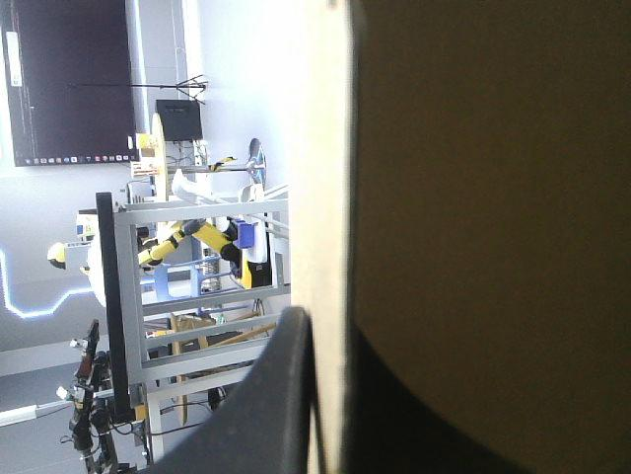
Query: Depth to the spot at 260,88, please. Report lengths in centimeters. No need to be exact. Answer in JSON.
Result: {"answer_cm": 339}
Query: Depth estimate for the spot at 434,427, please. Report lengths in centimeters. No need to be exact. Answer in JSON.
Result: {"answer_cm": 7}
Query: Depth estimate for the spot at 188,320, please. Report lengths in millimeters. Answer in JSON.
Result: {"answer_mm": 3354}
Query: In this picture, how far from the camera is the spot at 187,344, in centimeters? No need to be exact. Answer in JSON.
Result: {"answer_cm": 287}
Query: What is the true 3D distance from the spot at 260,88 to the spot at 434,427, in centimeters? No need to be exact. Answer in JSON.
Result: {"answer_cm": 346}
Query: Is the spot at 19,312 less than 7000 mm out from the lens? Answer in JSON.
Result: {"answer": true}
